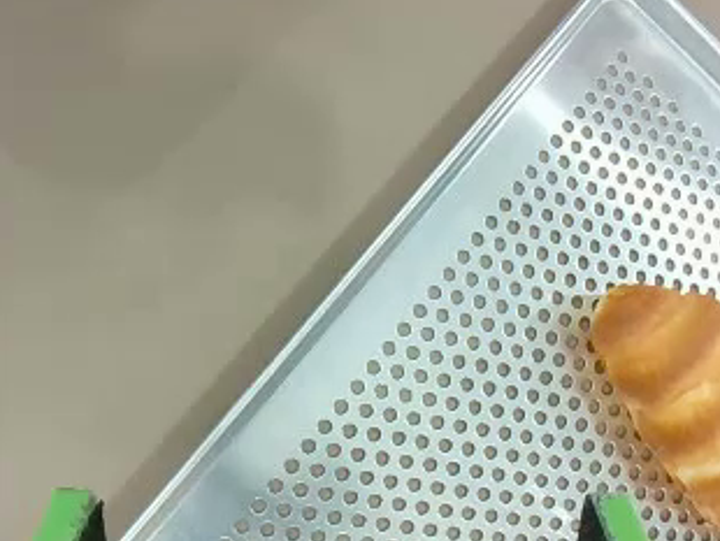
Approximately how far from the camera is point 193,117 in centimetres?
26.8

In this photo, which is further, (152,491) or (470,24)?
(470,24)

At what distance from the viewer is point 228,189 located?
268mm

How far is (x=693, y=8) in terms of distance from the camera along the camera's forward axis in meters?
0.32

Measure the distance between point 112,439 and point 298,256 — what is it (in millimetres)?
83

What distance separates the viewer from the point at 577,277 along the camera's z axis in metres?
0.29

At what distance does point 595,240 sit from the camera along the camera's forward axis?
0.29m

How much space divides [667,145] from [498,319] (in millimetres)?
100

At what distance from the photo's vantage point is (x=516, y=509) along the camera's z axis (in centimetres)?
27.3

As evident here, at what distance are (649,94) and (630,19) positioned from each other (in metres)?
0.03

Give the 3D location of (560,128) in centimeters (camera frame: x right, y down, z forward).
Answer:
(7.3, -5.1, 29.6)

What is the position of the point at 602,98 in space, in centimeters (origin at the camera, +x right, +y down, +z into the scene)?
(9.1, -6.4, 30.2)

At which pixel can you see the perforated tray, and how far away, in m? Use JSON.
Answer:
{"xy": [535, 265], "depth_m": 0.287}

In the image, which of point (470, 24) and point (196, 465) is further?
point (470, 24)

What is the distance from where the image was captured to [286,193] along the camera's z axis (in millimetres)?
272

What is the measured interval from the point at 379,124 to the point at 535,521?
14.5cm

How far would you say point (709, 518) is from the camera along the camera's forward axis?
0.890 feet

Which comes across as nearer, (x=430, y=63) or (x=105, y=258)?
(x=105, y=258)
